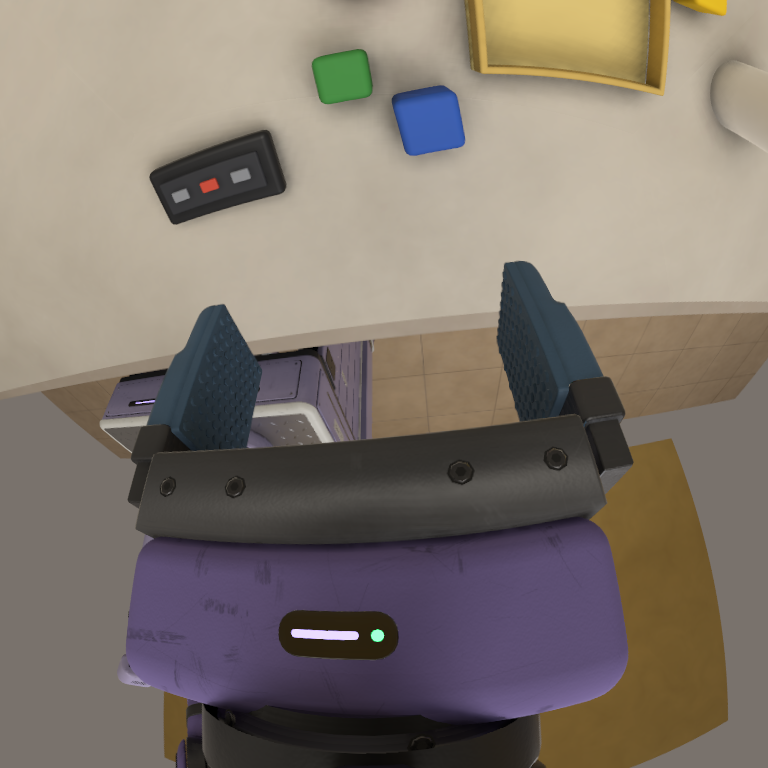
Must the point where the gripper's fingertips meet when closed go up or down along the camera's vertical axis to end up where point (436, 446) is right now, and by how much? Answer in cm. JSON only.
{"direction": "down", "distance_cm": 3.4}

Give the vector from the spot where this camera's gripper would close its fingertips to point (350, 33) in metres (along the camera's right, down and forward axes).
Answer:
(-0.026, -0.315, 0.112)

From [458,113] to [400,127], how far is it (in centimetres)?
5.5

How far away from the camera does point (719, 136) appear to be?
0.264 metres

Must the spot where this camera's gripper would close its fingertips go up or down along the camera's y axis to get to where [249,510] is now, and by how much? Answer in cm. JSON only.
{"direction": "down", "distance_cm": 4.6}

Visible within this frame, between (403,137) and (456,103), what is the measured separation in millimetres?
60

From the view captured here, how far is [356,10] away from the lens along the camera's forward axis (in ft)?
0.724

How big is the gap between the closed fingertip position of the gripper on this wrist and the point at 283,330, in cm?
47.0

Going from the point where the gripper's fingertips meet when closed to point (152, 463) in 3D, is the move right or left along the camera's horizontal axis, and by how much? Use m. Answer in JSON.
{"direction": "left", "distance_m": 0.048}

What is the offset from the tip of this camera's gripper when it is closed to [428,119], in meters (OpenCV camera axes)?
(0.046, -0.216, 0.144)

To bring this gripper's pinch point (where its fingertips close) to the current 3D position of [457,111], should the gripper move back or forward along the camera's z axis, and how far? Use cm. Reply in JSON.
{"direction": "forward", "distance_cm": 13.7}

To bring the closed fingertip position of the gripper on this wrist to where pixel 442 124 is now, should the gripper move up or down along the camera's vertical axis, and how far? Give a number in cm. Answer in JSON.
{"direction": "up", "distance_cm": 21.4}

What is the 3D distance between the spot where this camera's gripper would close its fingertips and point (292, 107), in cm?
33.0

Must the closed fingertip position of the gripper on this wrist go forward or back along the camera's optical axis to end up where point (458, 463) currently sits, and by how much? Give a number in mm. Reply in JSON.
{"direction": "back", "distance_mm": 66}

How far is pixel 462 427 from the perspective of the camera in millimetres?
2581

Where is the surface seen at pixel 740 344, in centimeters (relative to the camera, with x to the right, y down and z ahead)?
(267.6, -29.6, 184.4)

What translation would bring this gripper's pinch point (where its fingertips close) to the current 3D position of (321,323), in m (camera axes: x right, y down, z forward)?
(-0.090, -0.071, 0.431)

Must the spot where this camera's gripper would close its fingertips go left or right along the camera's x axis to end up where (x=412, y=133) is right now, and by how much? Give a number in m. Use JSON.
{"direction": "right", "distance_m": 0.032}

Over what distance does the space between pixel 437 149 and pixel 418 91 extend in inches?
2.57

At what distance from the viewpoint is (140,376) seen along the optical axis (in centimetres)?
77.5
